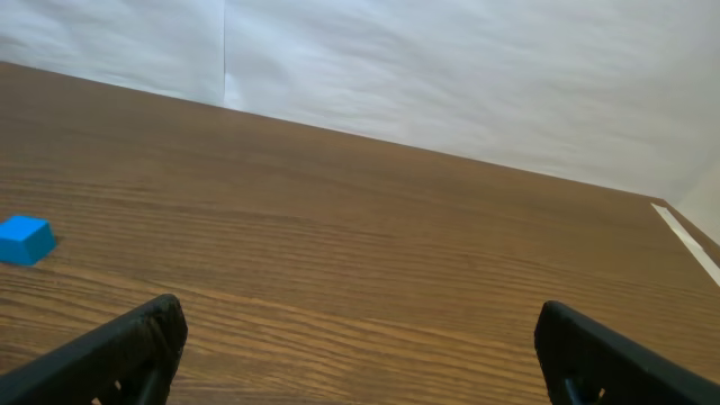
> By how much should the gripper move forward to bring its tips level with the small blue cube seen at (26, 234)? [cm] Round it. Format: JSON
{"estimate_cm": 16}
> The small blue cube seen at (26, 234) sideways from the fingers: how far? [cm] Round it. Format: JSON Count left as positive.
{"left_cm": 26}
